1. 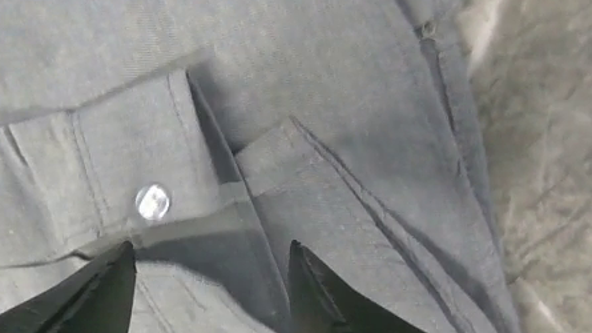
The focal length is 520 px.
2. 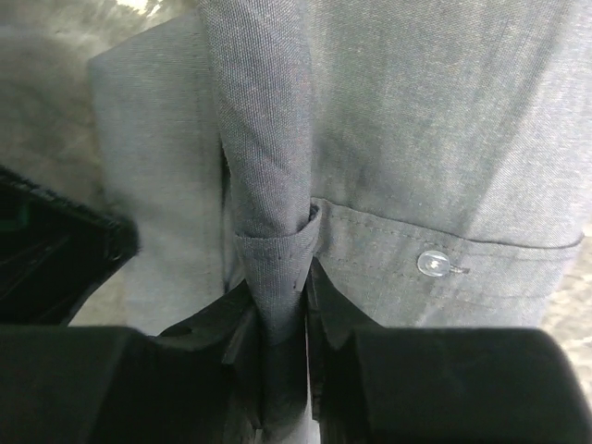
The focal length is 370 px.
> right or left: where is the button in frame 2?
right
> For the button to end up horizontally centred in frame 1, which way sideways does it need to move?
right
